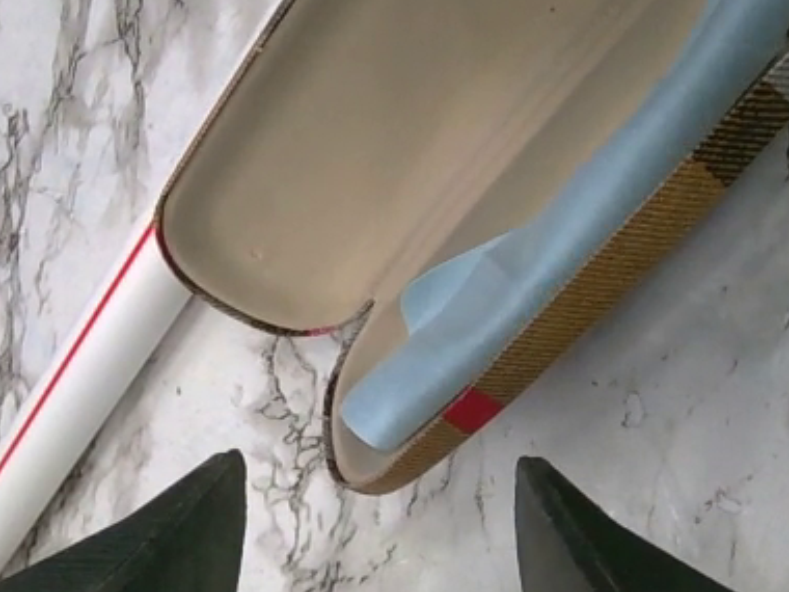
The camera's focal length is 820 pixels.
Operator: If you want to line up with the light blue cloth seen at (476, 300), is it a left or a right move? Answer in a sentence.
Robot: Aligning the TCP with the light blue cloth seen at (476, 300) requires a shift to the right.
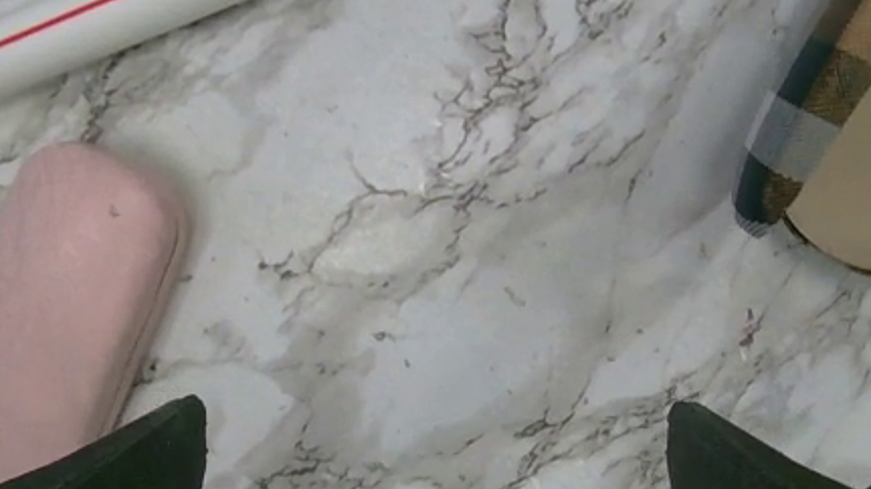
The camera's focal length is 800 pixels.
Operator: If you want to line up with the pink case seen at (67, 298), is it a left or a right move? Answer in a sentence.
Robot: Aligning the TCP with the pink case seen at (67, 298) requires a shift to the left.
